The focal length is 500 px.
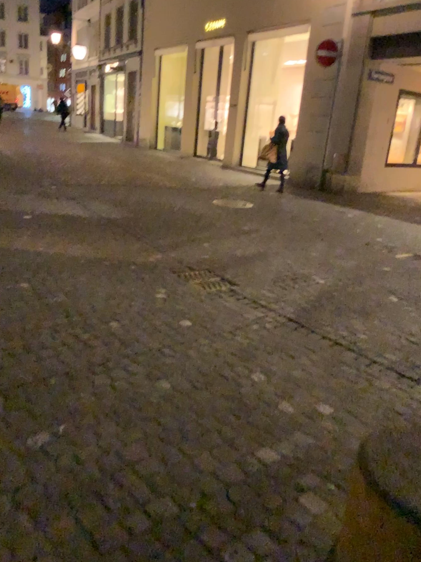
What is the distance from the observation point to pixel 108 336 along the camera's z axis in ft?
9.96

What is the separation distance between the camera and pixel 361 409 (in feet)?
8.13

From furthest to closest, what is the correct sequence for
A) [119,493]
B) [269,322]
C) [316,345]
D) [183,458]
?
[269,322]
[316,345]
[183,458]
[119,493]

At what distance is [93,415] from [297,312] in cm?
200

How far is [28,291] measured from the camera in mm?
3610

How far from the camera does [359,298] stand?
13.6ft

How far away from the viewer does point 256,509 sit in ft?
5.68

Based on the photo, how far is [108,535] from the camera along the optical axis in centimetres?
156

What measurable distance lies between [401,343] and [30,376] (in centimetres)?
234

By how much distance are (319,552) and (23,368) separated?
5.49 ft

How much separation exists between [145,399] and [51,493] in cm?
71

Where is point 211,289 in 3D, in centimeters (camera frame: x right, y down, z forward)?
(1, 7, 413)

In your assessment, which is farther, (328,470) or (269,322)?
(269,322)

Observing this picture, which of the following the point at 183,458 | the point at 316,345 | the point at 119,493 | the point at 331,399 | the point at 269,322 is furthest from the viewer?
the point at 269,322

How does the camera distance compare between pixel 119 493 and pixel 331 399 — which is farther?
pixel 331 399

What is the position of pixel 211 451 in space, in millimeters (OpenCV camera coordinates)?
(3, 695, 2028)

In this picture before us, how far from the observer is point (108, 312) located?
3396 mm

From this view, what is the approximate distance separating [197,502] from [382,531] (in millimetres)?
674

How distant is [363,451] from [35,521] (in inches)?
41.7

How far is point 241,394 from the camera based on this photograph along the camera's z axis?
98.7 inches

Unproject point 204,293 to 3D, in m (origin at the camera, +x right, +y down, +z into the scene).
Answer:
(-0.05, 0.11, 4.01)

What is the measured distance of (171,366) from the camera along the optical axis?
2.73 m
